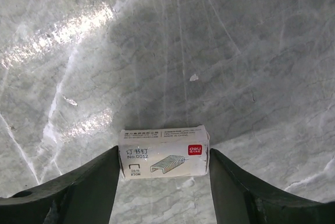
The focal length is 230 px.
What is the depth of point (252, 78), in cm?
13.5
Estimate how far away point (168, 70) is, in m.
0.131
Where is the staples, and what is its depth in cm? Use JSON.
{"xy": [163, 145], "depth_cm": 13.6}
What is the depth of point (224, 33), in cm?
12.1
